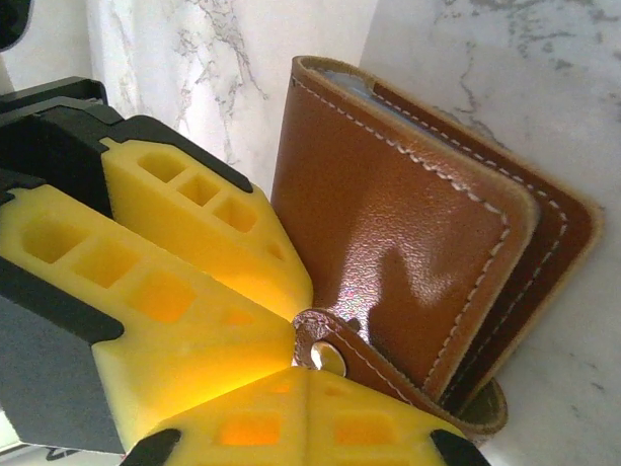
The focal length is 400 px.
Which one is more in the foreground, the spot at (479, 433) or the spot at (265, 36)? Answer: spot at (479, 433)
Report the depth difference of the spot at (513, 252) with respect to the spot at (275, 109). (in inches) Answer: -3.2
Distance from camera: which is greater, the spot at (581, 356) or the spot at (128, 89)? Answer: spot at (128, 89)
